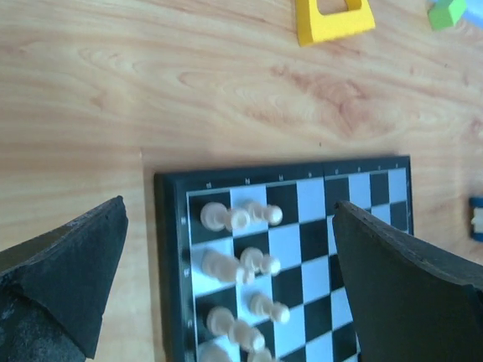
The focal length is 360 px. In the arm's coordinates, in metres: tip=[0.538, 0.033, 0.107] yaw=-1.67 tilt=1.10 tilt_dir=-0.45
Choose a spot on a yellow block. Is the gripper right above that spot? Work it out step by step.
Yellow block: at (321, 27)
Where the gripper would land: (145, 203)
Gap right in the image: about 0.140 m
Gap up in the image: about 0.148 m
Image right, in the arm's axes = (cos(yaw), sin(yaw)) = (cos(-1.67), sin(-1.67)) = (-0.099, -0.995)
Image up, in the arm's axes = (-sin(yaw), cos(yaw)) = (0.995, -0.099)
Move = gap right * image right + gap up * image up = 0.140 * (-0.099, -0.995) + 0.148 * (0.995, -0.099) = (0.133, -0.154) m
Target = tip + move = (0.538, 0.033) + (0.133, -0.154) = (0.671, -0.121) m
Distance to move = sqrt(0.133^2 + (-0.154)^2) = 0.203 m
Lined up (within 0.02 m)? 0.203 >= 0.02, so no
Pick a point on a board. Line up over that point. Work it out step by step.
Board: at (303, 188)
Where the gripper would land: (145, 203)
Gap right in the image: about 0.123 m
Gap up in the image: about 0.013 m
Image right, in the arm's axes = (cos(yaw), sin(yaw)) = (cos(-1.67), sin(-1.67)) = (-0.099, -0.995)
Image up, in the arm's axes = (-sin(yaw), cos(yaw)) = (0.995, -0.099)
Move = gap right * image right + gap up * image up = 0.123 * (-0.099, -0.995) + 0.013 * (0.995, -0.099) = (0.001, -0.124) m
Target = tip + move = (0.538, 0.033) + (0.001, -0.124) = (0.539, -0.091) m
Distance to move = sqrt(0.001^2 + (-0.124)^2) = 0.124 m
Lined up already (within 0.02 m)? 0.124 >= 0.02, so no
